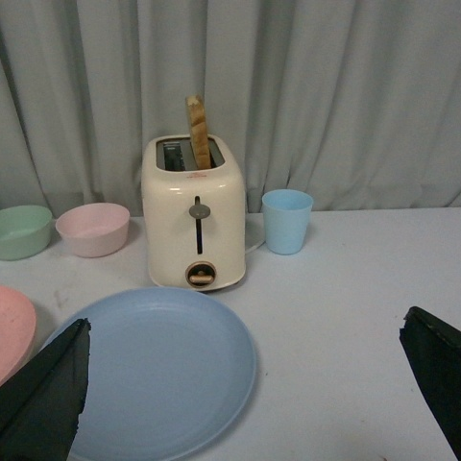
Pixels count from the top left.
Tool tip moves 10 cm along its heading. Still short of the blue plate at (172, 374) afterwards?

yes

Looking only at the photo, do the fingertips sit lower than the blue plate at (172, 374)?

no

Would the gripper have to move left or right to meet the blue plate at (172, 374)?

left

